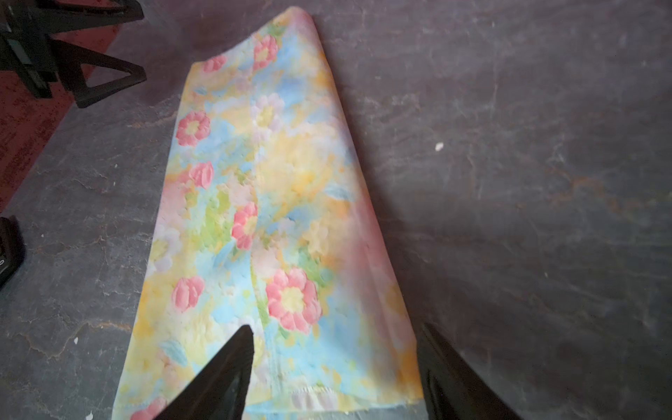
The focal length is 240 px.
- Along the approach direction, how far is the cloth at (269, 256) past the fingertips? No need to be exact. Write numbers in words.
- Eighty-one millimetres
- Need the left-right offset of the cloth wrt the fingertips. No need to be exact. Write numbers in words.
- Left by forty-eight millimetres
